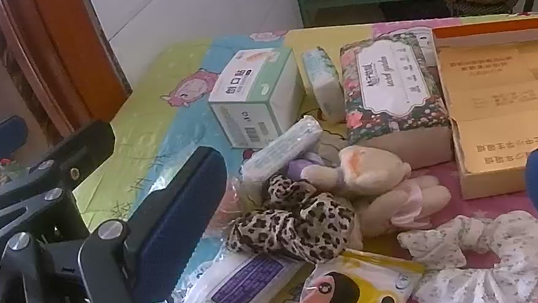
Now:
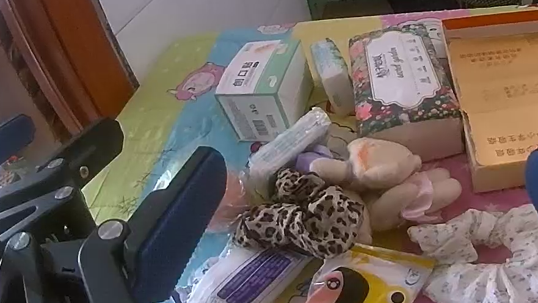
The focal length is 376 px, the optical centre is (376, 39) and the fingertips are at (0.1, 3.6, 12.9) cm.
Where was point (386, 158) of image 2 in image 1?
[376, 166]
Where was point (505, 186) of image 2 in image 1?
[493, 192]
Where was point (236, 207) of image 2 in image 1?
[229, 213]
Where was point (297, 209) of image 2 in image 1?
[289, 215]
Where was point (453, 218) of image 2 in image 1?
[442, 224]
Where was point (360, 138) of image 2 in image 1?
[351, 145]
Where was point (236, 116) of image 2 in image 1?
[228, 124]
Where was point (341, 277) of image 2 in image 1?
[333, 282]
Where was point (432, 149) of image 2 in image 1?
[421, 157]
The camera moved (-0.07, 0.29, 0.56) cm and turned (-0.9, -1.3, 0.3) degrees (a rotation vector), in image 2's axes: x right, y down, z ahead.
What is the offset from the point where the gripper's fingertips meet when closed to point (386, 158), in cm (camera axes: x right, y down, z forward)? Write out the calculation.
Match in image 1: (376, 166)
Lens distortion: small
Without the rotation = (376, 166) rotated by (0.9, 1.3, -0.3) degrees = (385, 159)
Disparity in x = 385 - 386 = -1 px, too small to triangulate
Depth by eye: about 25.1 cm
Right of the camera: about 0.7 cm
Down from the camera: about 8.2 cm
From the fingertips = (right, down, depth) - fingertips = (0.7, 8.2, 25.1) - (0.1, 3.6, 12.9) = (0.6, 4.6, 12.2) cm
Is that point where the fingertips would close? no
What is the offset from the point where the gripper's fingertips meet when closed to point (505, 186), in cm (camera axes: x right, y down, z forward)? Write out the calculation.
Match in image 1: (493, 192)
Lens distortion: too large to triangulate
Depth by eye: about 27.0 cm
Right of the camera: about 10.3 cm
Down from the camera: about 11.6 cm
From the fingertips = (right, down, depth) - fingertips = (10.3, 11.6, 27.0) - (0.1, 3.6, 12.9) = (10.2, 8.0, 14.1) cm
Is that point where the fingertips would close? no
